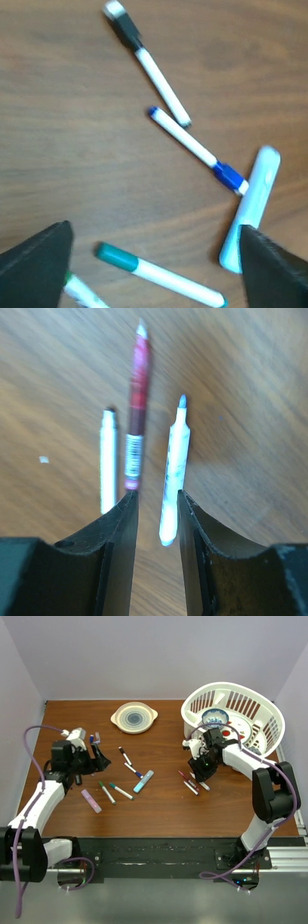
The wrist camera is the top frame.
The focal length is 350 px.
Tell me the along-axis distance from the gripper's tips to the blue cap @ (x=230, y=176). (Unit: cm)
Looks like 11.9 centimeters.

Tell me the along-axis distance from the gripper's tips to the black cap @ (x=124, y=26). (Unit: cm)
Looks like 17.8 centimeters.

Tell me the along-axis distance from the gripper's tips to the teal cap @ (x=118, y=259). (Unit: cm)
Looks like 4.2 centimeters.

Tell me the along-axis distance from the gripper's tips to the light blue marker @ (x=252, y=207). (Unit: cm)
Looks like 10.1 centimeters.

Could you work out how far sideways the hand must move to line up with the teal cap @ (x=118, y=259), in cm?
I'd say 3.1 centimeters left.

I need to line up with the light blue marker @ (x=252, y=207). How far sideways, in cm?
Should be 7.9 centimeters right.

